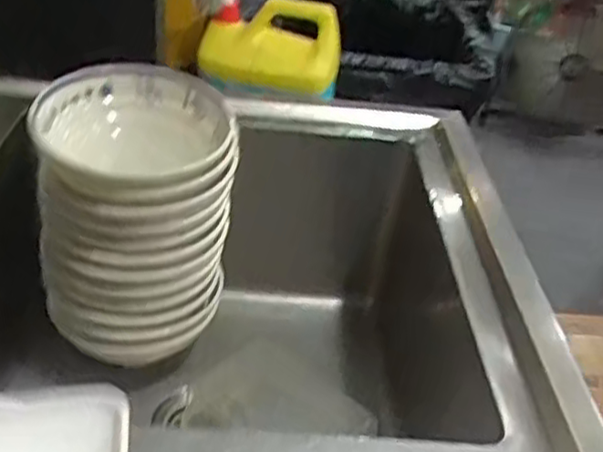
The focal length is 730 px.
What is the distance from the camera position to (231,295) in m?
1.081

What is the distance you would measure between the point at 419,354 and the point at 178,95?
483mm

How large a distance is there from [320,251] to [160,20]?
0.426 m

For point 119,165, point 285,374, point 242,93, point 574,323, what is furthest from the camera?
point 574,323

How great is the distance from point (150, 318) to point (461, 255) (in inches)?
14.61

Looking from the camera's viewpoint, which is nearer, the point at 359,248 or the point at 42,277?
the point at 42,277

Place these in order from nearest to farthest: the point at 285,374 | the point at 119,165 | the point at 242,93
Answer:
the point at 119,165 < the point at 285,374 < the point at 242,93

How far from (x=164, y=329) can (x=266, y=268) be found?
340 millimetres

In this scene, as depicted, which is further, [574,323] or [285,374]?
[574,323]

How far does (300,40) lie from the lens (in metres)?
1.045

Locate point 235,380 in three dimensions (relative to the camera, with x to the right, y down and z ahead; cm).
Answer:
(-8.7, 20.4, 95.9)

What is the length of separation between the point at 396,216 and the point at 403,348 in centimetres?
19.3

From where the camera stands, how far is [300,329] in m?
1.090

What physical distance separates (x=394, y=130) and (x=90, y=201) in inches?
18.63

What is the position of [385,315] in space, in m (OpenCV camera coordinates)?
(0.119, 0.128, 1.036)

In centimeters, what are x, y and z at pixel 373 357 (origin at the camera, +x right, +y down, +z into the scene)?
(10.6, 19.5, 107.8)

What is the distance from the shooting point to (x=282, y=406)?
0.910 metres

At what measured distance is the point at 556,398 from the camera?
1.963ft

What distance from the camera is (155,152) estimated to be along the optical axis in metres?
0.838

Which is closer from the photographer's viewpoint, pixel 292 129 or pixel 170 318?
pixel 170 318

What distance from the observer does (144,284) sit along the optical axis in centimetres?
82.9

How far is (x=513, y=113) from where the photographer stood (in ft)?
9.081

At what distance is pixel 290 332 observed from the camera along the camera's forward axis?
109.5 cm
